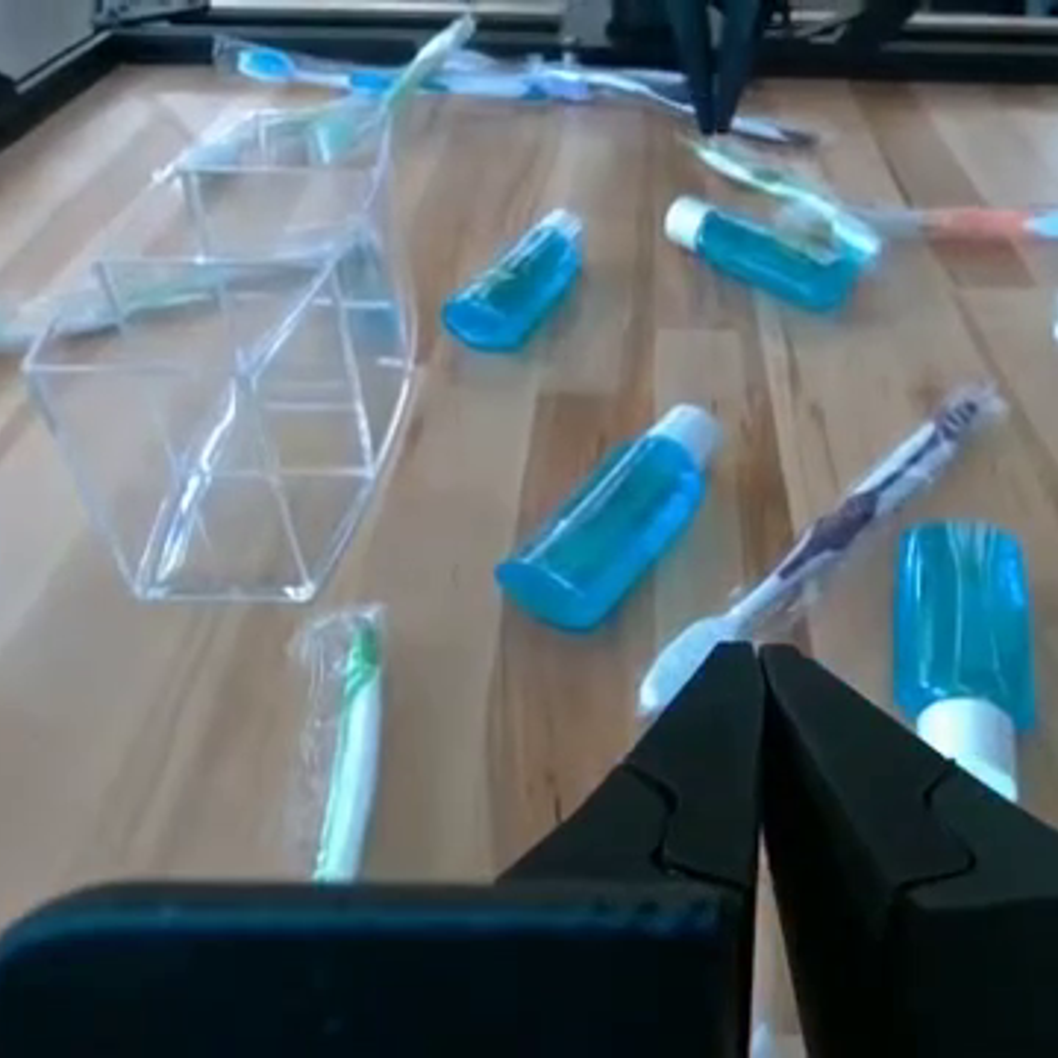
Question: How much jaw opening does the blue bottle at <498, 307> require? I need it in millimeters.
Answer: Roughly 33 millimetres.

